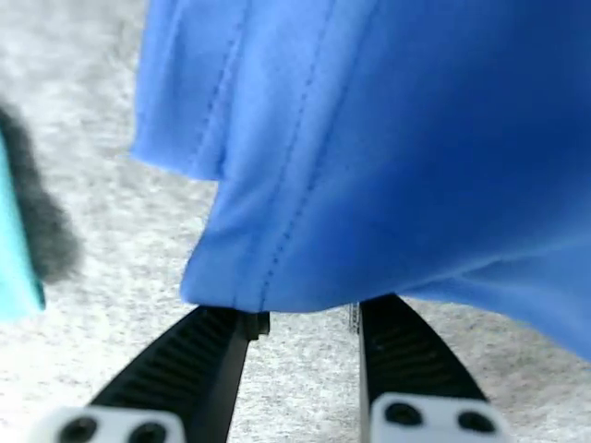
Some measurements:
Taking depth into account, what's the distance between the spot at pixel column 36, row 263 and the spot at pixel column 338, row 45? Best guess: 0.108 metres.
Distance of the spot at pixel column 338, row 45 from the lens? Maybe 0.072 metres.
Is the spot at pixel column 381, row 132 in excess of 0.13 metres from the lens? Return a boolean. false
